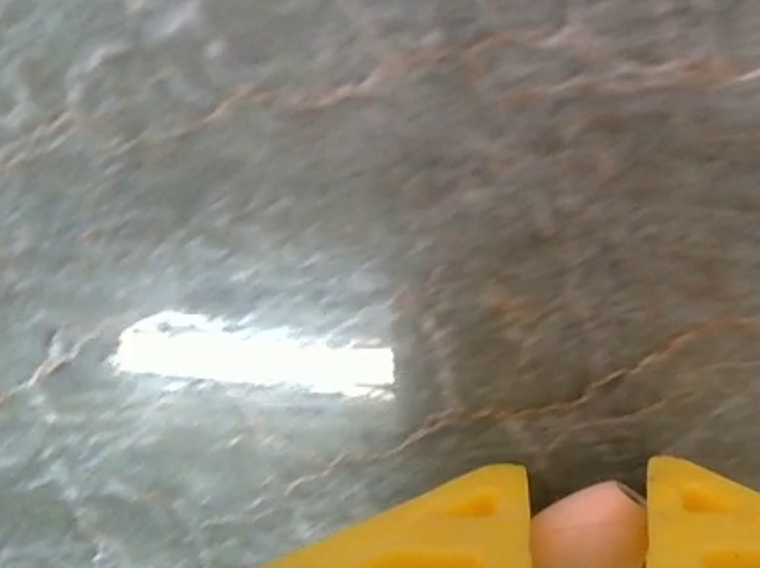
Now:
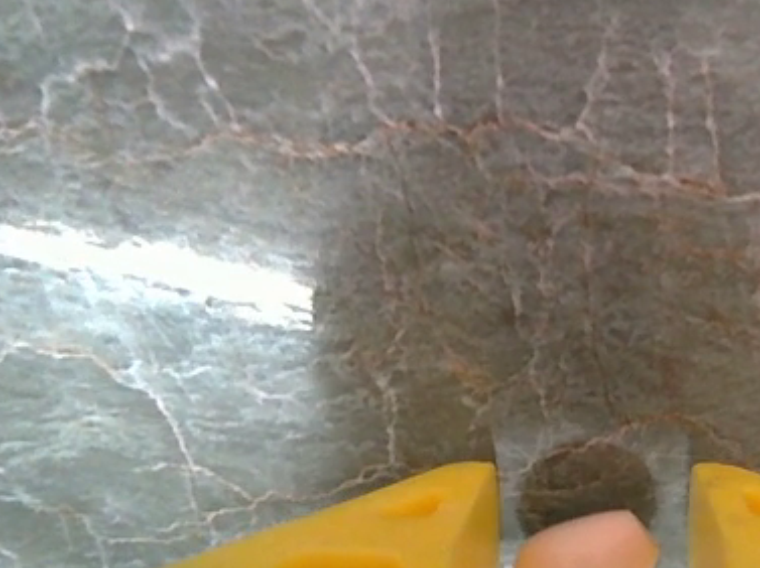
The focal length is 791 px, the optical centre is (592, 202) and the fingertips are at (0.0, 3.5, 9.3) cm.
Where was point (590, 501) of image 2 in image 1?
[657, 424]
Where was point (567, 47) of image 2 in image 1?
out of view
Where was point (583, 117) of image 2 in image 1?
[574, 19]
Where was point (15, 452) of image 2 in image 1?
[104, 443]
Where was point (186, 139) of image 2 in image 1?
[204, 108]
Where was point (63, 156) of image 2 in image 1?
[97, 143]
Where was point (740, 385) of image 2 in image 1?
out of view
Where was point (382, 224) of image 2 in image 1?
[399, 162]
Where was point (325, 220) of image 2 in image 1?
[345, 167]
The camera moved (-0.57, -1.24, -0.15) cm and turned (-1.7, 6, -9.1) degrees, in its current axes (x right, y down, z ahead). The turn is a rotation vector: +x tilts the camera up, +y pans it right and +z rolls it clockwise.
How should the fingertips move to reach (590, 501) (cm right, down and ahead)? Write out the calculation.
Same point in image 1: (657, 424)
Lens distortion: small
With the camera's turn undone = (657, 424) rotated by (1.7, -6, 9.1) degrees = (540, 400)
Disparity in y = 400 − 501 = -101 px
Pixels from centre = 400 − 202 = 198 px
Depth = (focal length × move down − pixels from centre × move ahead) ÷ disparity = (791 × (-1.24) − 198 × (-0.15)) ÷ (-101) = (-980.84 − (-29.7)) ÷ (-101) = -951.14 ÷ (-101) = 9.4 cm
Right of the camera = (x − centre x) × depth ÷ focal length = (590 − 592) × 9.4 ÷ 791 = 0.0 cm
Down from the camera = (y − centre y) × depth ÷ focal length = (501 − 202) × 9.4 ÷ 791 = 3.6 cm
Offset = (right, down, depth) − fingertips = (0.0, 3.6, 9.4) − (0.0, 3.5, 9.3) = (0.0, 0.1, 0.1) cm
Would closing now pinch that exact spot? yes
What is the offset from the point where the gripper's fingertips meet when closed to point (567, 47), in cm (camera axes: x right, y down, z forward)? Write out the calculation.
Same point in image 1: out of view, so can't triangulate
Depth ≈ 7.4 cm
Right of the camera = (x − centre x) × depth ÷ focal length = (567 − 592) × 7.4 ÷ 791 = -0.2 cm
Down from the camera = (y − centre y) × depth ÷ focal length = (47 − 202) × 7.4 ÷ 791 = -1.5 cm
Offset = (right, down, depth) − fingertips = (-0.2, -1.5, 7.4) − (0.0, 3.5, 9.3) = (-0.2, -5.0, -1.9) cm
Would closing now pinch that exact spot? no
